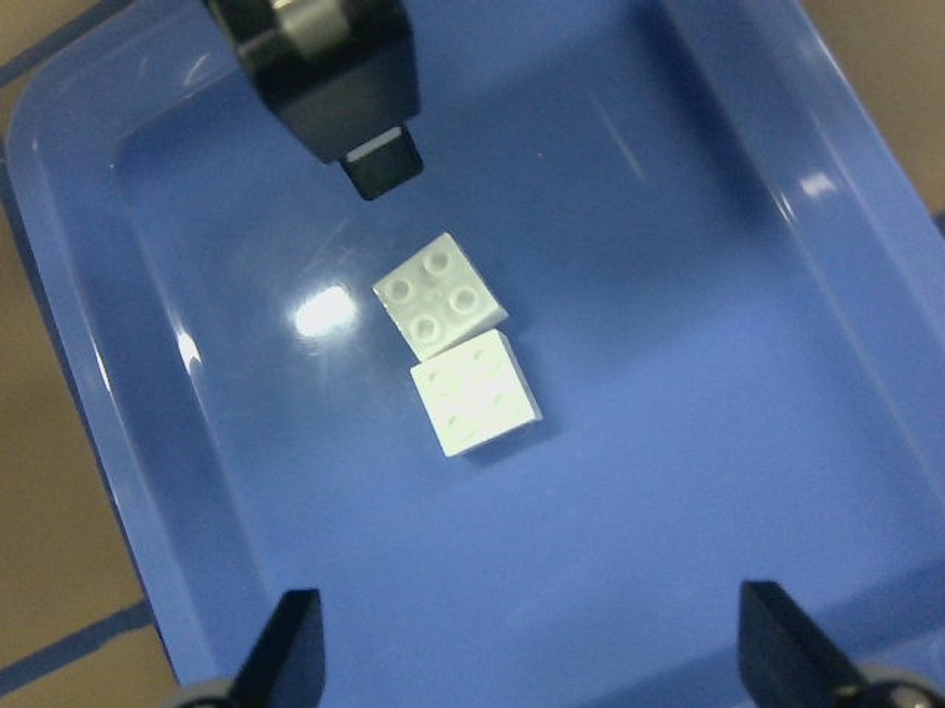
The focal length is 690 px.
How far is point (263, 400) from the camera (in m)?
0.258
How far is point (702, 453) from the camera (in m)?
0.221
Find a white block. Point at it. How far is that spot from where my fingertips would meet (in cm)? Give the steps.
Where the fingertips would meet: at (526, 601), depth ≈ 16.0 cm
White block: at (477, 397), depth ≈ 21.8 cm
Ahead = object depth − fingertip depth = 21.8 − 16.0 = 5.8 cm
Right of the fingertips ≈ -1.1 cm
Down from the fingertips ≈ -4.4 cm
Distance = √(ahead² + right² + down²) = √(5.8² + (-1.1)² + (-4.4)²) = 7.4 cm
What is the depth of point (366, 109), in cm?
13.7
